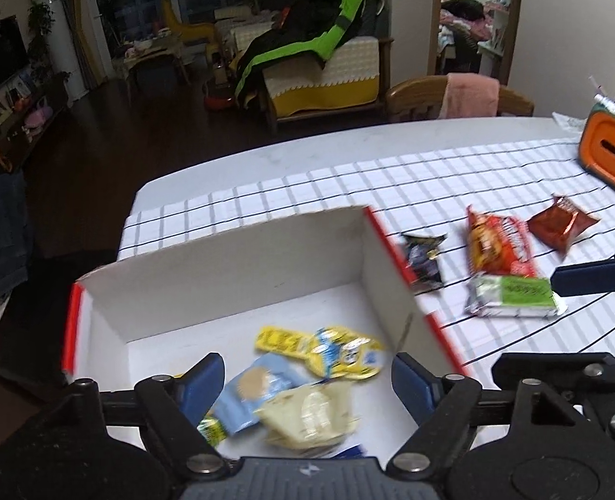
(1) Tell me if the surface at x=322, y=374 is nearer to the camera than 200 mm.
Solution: No
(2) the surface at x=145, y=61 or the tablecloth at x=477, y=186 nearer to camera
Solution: The tablecloth at x=477, y=186
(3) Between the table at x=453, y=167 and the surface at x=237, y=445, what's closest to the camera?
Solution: The surface at x=237, y=445
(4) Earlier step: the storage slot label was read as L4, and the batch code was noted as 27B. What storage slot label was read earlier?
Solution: The storage slot label was L4.
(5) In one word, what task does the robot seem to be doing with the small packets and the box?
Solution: Packing
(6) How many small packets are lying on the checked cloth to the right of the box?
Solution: Four packets
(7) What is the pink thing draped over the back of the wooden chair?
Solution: A pink cloth
